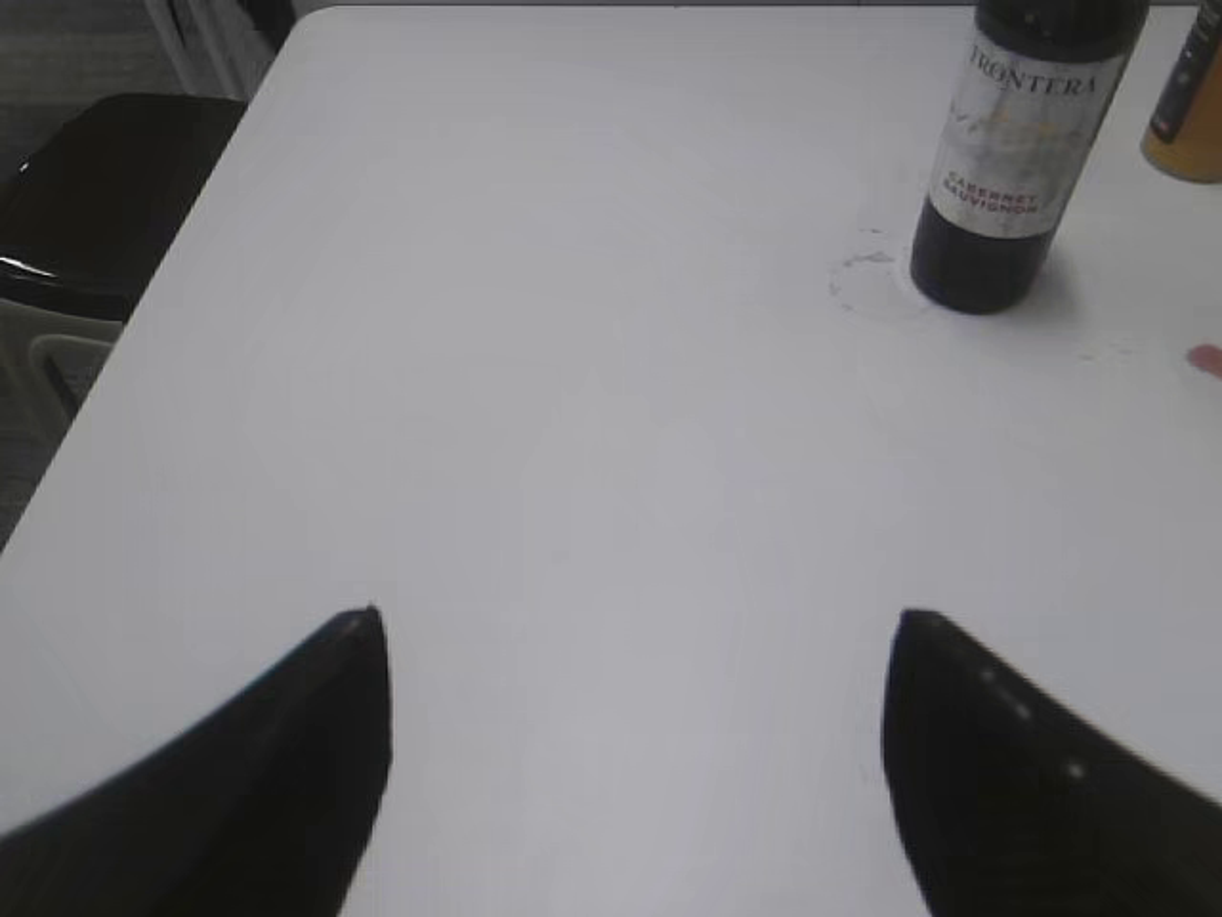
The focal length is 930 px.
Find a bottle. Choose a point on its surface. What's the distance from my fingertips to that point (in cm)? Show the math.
Where the fingertips would meet: at (633, 685), depth ≈ 12.0 cm
Bottle: at (1045, 58), depth ≈ 36.0 cm
Forward = object depth − fingertip depth = 36.0 − 12.0 = 24.0 cm
Right of the fingertips ≈ 16.1 cm
Down from the fingertips ≈ -17.5 cm
Distance = √(forward² + right² + down²) = √(24.0² + 16.1² + (-17.5)²) = 33.8 cm
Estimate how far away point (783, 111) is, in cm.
57.9
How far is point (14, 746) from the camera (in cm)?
35.0
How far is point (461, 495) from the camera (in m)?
0.41
